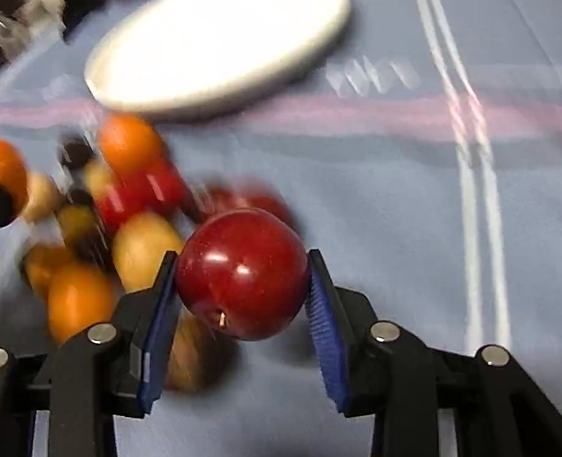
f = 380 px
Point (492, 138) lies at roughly 7.4 inches from the camera.
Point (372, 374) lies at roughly 2.9 inches from the camera.
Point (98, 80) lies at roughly 11.7 inches from the camera.
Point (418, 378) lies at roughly 2.6 inches from the camera.
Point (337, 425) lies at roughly 5.5 inches from the camera.
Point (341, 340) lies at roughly 3.1 inches from the camera.
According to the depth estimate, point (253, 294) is 3.9 inches from the camera.
